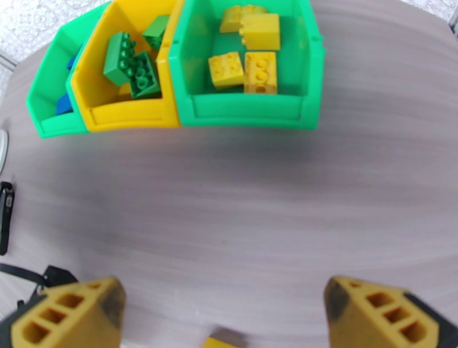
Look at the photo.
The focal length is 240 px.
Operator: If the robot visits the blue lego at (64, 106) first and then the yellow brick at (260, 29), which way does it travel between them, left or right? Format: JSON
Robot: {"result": "right"}
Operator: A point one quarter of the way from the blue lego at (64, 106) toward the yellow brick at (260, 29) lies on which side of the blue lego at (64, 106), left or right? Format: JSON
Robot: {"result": "right"}
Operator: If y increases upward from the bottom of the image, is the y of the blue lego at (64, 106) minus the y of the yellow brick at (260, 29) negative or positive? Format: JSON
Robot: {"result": "negative"}
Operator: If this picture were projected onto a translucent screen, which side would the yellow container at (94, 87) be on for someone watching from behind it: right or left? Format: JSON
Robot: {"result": "right"}
